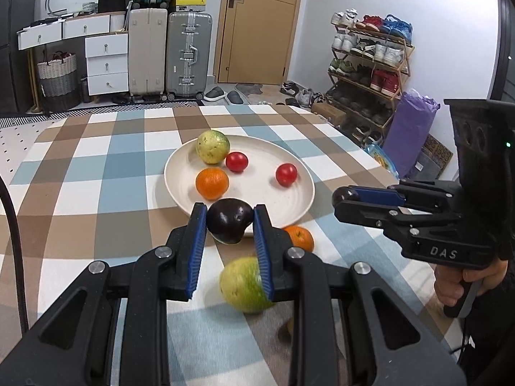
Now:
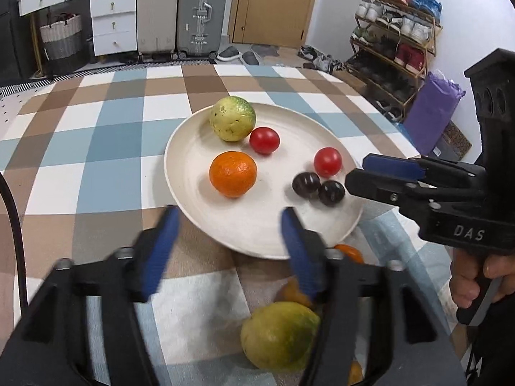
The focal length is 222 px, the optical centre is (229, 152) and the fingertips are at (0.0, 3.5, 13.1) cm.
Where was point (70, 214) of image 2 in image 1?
[93, 214]
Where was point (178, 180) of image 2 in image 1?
[174, 190]
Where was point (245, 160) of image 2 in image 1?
[219, 172]
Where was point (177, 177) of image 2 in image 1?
[174, 188]
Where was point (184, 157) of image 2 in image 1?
[178, 175]
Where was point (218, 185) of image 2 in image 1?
[201, 191]
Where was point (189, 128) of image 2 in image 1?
[181, 155]
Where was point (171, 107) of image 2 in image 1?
[167, 140]
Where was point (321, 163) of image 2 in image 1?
[280, 174]
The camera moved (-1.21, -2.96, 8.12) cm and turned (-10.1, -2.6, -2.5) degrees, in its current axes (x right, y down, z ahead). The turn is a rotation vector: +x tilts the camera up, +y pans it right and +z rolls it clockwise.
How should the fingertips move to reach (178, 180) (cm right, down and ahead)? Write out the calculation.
Match in image 1: (174, 190)
Lens distortion: small
Without the rotation = (174, 190) rotated by (10.1, 2.6, 2.5) degrees = (185, 148)
Parallax in y = 148 − 180 = -32 px
Pixels from centre = 148 − 152 = -4 px
Depth = (focal length × move down − pixels from centre × move ahead) ÷ parallax = (222 × (-2.96) − (-4) × 8.12) ÷ (-32) = (-657.12 − (-32.48)) ÷ (-32) = -624.64 ÷ (-32) = 19.5 cm
Right of the camera ≈ -4.6 cm
Down from the camera ≈ 2.6 cm
Offset = (right, down, depth) − fingertips = (-4.6, 2.6, 19.5) − (0.0, 3.5, 13.1) = (-4.6, -0.9, 6.4) cm
Would closing now pinch that exact spot? no
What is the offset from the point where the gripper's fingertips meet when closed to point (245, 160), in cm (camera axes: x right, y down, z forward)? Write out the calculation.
Match in image 1: (219, 172)
Lens distortion: small
Without the rotation = (219, 172) rotated by (10.1, 2.6, 2.5) degrees = (229, 133)
Parallax in y = 133 − 160 = -27 px
Pixels from centre = 133 − 152 = -19 px
Depth = (focal length × move down − pixels from centre × move ahead) ÷ parallax = (222 × (-2.96) − (-19) × 8.12) ÷ (-27) = (-657.12 − (-154.28)) ÷ (-27) = -502.84 ÷ (-27) = 18.6 cm
Right of the camera = (x − centre x) × depth ÷ focal length = (245 − 229) × 18.6 ÷ 222 = 1.3 cm
Down from the camera = (y − centre y) × depth ÷ focal length = (160 − 152) × 18.6 ÷ 222 = 0.7 cm
Offset = (right, down, depth) − fingertips = (1.3, 0.7, 18.6) − (0.0, 3.5, 13.1) = (1.3, -2.8, 5.5) cm
Would closing now pinch that exact spot? no
